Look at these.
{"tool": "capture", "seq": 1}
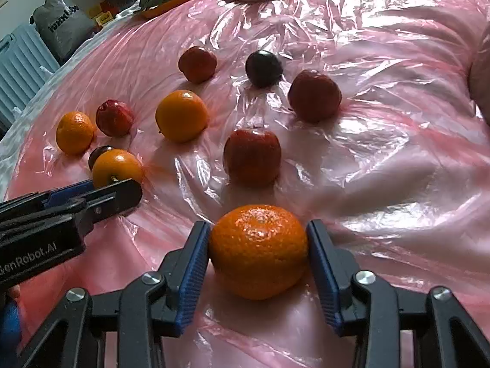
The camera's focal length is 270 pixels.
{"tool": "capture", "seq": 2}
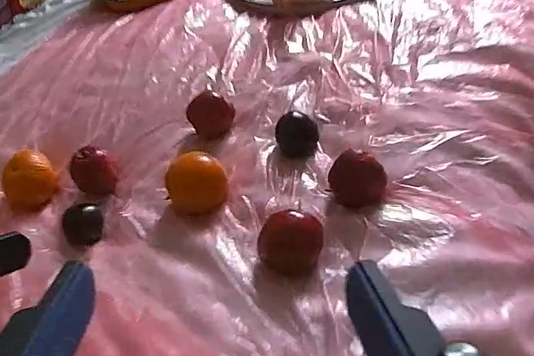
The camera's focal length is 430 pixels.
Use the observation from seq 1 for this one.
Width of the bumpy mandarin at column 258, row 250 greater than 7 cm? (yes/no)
No
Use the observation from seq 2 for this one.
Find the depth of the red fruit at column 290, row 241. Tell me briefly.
Around 20.5 cm.
